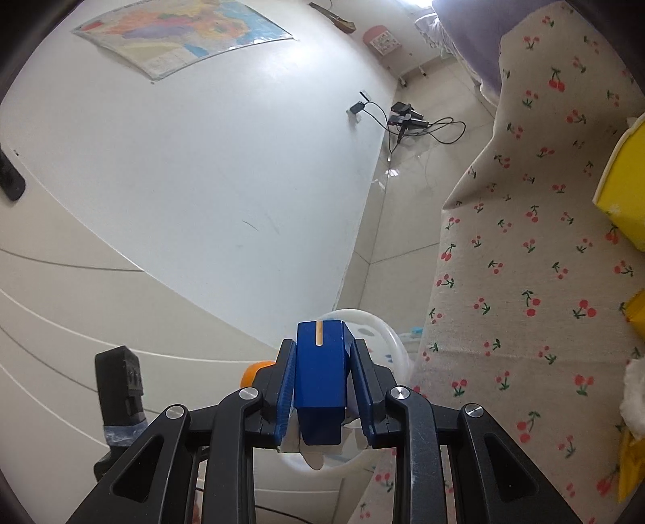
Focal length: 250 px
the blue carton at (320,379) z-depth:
98 millimeters
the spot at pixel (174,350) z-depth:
306 millimeters
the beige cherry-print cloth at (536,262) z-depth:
127 millimeters
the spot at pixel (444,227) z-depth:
214 millimeters
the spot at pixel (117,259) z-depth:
271 millimeters
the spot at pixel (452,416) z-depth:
67 millimeters
